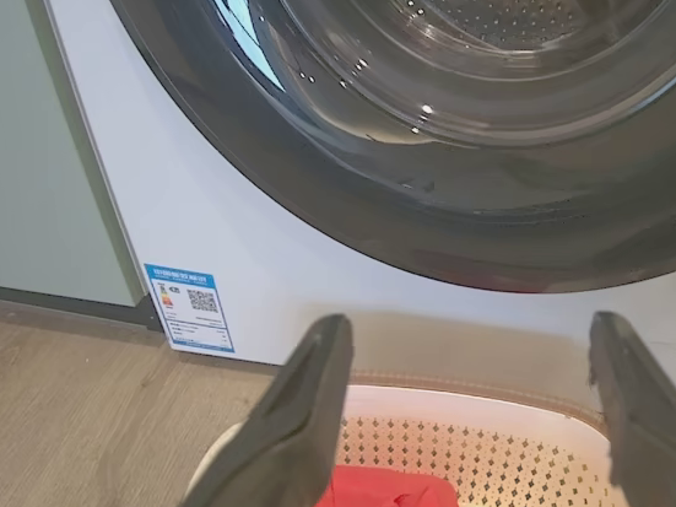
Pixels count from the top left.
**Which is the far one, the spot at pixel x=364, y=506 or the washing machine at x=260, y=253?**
washing machine at x=260, y=253

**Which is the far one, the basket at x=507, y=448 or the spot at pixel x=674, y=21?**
basket at x=507, y=448

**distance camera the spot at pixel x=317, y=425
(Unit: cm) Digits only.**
8.7

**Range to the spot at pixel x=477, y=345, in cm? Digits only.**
55.8

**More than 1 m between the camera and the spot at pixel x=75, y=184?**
No.

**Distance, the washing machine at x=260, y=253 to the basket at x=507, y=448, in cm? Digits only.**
27.0

